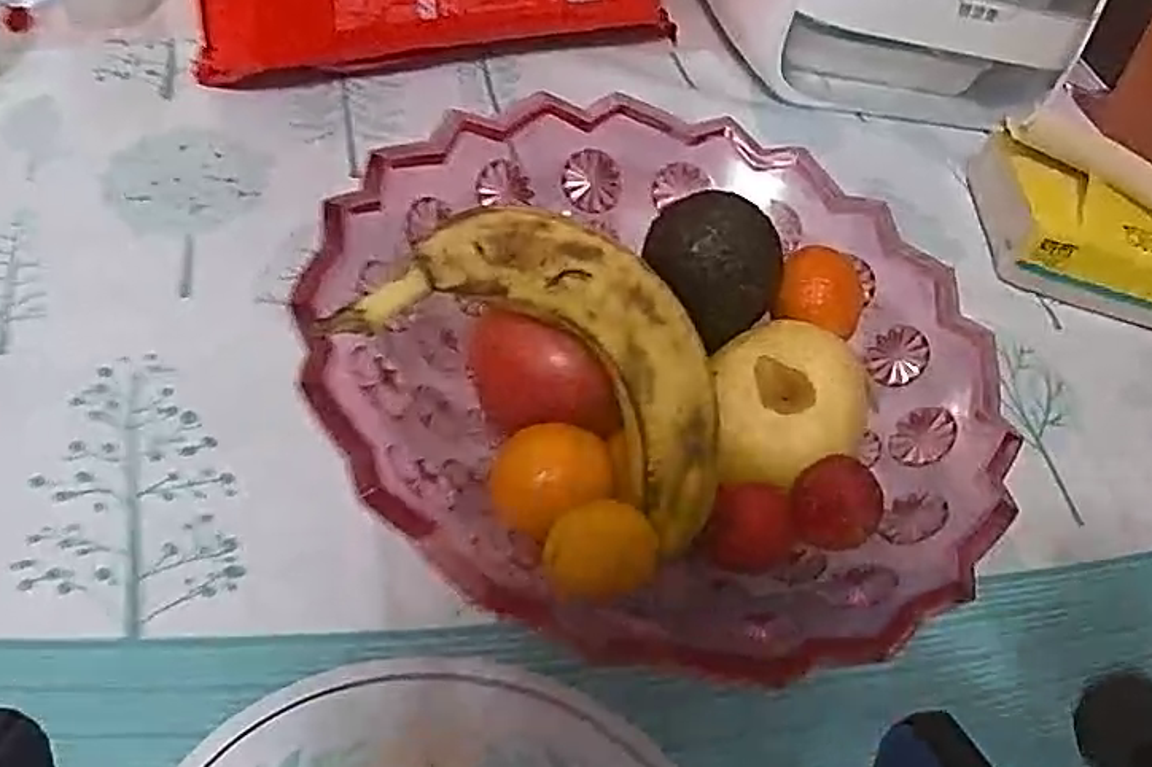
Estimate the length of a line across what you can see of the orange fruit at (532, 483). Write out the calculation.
True size ≈ 4.2 cm
Edge pixels: (495, 509), (599, 438)
Size in pixels = √((599 − 495)² + (509 − 438)²) = 126 px
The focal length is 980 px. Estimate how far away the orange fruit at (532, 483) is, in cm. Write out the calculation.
Depth = focal length × true size / size in pixels = 980 × 4.2 / 126 = 32.7 cm
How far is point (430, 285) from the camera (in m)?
0.326
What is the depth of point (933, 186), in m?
0.544
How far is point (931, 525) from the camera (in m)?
0.323
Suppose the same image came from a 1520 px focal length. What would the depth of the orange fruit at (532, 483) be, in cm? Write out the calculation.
Depth = focal length × true size / size in pixels = 1520 × 4.2 / 126 = 50.7 cm
